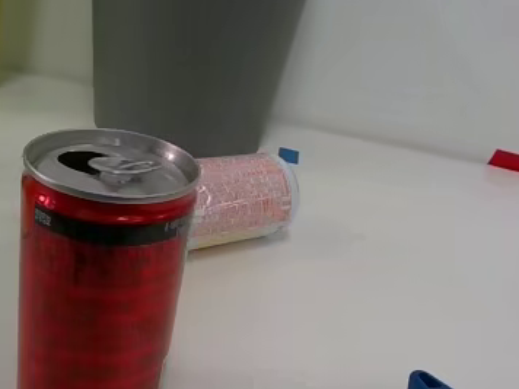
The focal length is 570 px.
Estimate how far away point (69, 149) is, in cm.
17.5
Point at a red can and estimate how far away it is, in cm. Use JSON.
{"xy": [102, 292], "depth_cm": 16.0}
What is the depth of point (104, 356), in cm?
17.2
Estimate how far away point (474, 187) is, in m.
0.537
